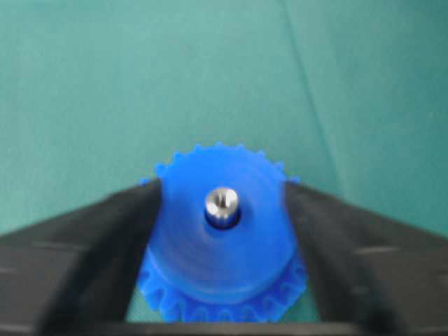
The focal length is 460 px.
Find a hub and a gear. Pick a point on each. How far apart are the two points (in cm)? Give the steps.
Hub: pixel (222, 202), depth ≈ 16.8 cm
Gear: pixel (220, 266), depth ≈ 16.2 cm
Difference across the image ≈ 2.2 cm
Depth difference = 16.8 − 16.2 = 0.6 cm
Distance = √(difference across the image² + depth difference²) = √(2.2² + 0.6²) = 2.3 cm
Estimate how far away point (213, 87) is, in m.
0.251
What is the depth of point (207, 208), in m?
0.166
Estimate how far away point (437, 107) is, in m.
0.250
